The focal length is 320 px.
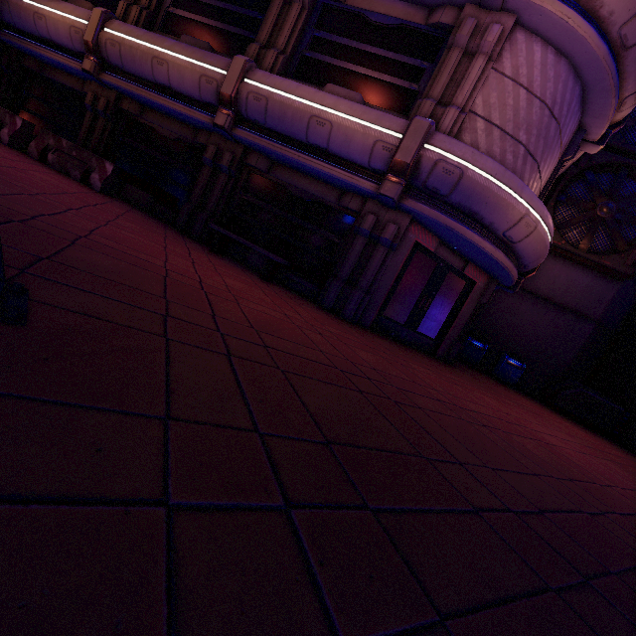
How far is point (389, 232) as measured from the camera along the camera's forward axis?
761cm

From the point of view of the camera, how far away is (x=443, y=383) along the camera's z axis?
233 inches

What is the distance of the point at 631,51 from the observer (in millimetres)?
7078

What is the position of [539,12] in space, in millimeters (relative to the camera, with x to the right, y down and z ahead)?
(4639, -6411, 6672)

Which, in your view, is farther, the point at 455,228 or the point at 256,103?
the point at 256,103

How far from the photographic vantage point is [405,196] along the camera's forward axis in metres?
7.20

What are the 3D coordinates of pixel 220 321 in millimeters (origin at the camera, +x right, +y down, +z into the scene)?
(-925, 33, 3004)

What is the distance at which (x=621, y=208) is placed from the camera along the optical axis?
12.8 meters

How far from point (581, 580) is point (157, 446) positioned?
230 centimetres

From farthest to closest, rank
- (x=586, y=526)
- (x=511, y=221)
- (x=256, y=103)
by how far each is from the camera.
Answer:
(x=256, y=103) → (x=511, y=221) → (x=586, y=526)

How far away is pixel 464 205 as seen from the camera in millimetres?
7031

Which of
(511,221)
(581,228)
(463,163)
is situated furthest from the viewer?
(581,228)

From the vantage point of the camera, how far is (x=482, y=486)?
2.28 m

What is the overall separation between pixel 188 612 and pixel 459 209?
26.1 ft

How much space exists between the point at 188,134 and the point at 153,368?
10.3 m

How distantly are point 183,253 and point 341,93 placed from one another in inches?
235

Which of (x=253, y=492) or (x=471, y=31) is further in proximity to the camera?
(x=471, y=31)

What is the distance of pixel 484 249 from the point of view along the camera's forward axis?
7531mm

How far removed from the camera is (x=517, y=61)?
7230mm

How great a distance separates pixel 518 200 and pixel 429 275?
2651mm

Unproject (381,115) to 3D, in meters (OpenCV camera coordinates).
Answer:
(1.40, -4.49, 7.06)

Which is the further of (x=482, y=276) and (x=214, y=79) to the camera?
(x=482, y=276)

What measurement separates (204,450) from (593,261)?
16.7m
